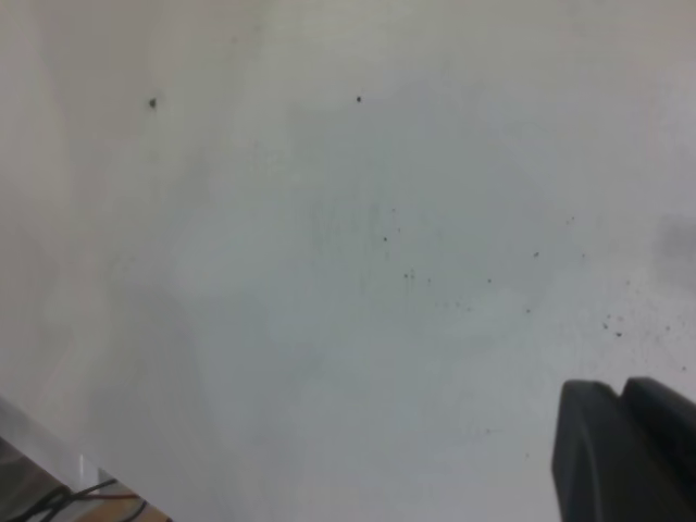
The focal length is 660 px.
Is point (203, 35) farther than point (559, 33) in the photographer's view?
Yes

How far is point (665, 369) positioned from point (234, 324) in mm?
184

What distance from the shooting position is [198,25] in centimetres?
27.5

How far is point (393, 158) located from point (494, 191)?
0.040 metres

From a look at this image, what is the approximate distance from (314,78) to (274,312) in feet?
0.343

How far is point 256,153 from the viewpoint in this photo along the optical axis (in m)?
0.277

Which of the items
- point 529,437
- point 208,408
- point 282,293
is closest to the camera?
point 529,437

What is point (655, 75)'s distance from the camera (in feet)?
0.625

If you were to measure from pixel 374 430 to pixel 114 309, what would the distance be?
6.43 inches

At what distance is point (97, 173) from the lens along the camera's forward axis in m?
0.336

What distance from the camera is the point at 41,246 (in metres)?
0.380

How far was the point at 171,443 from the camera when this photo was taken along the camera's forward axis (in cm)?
36.6

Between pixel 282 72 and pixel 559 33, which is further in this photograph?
pixel 282 72

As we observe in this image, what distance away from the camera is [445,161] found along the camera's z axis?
232 mm

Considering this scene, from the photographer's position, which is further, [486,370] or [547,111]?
[486,370]

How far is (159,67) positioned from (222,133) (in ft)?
0.141

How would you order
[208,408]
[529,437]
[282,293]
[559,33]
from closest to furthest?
[559,33], [529,437], [282,293], [208,408]

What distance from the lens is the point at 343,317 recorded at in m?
0.277

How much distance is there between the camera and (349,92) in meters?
0.245

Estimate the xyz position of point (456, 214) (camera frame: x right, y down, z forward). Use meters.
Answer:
(0.041, -0.019, 0.236)

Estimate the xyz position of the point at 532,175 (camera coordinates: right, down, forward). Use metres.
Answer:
(0.062, -0.030, 0.218)

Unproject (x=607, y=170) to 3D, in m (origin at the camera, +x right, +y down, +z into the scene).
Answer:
(0.081, -0.030, 0.205)

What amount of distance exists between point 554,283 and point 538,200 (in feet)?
0.094
